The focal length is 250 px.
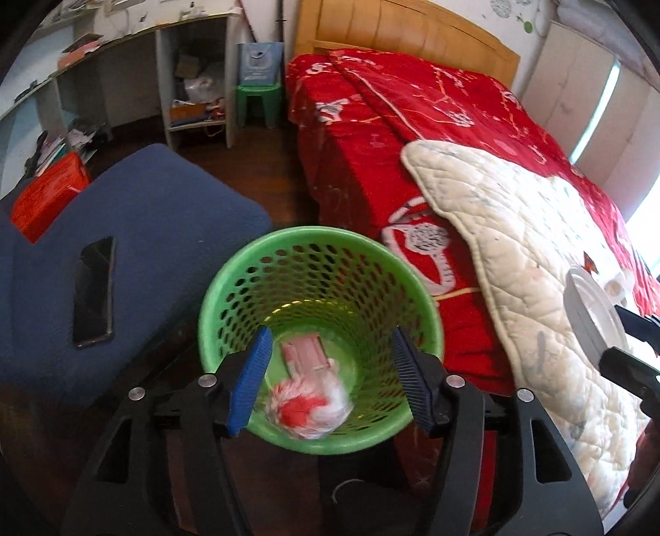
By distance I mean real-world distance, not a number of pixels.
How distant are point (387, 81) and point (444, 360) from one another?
0.879 metres

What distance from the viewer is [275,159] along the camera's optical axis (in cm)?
117.2

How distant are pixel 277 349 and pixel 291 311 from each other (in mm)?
77

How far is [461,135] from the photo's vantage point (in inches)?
19.84

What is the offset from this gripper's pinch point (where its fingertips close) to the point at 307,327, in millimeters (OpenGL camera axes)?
(-47, -83, -347)

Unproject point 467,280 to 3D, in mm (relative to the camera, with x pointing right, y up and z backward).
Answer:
(173, -18, -291)

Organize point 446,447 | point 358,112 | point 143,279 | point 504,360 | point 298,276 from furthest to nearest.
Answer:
point 358,112, point 298,276, point 143,279, point 504,360, point 446,447

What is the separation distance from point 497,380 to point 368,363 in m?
0.241

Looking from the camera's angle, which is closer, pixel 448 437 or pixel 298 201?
pixel 448 437

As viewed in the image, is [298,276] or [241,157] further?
[241,157]

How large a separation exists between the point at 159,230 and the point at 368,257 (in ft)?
0.977

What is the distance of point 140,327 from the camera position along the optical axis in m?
0.229

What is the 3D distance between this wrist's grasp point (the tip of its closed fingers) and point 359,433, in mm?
149

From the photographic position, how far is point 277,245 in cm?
31.0

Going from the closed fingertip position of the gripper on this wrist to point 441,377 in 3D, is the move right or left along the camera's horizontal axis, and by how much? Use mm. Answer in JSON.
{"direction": "right", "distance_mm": 38}

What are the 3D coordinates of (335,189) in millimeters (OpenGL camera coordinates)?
(8, 177, -565)

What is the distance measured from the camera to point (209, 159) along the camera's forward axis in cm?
110.9

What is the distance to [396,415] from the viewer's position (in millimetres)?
224

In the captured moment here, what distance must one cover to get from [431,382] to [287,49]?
5.556 ft

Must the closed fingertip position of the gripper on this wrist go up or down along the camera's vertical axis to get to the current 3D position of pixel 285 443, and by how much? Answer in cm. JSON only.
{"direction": "down", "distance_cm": 12.3}

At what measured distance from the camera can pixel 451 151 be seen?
40.6 cm

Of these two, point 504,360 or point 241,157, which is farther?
point 241,157

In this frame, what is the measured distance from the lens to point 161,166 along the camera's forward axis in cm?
38.6

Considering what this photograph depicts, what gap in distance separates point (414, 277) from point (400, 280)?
19 mm

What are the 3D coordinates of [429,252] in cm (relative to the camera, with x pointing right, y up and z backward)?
(13.6, 2.0, -33.7)

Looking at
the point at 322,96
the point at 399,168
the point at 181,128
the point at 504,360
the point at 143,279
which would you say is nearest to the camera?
the point at 504,360

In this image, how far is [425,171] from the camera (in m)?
0.388
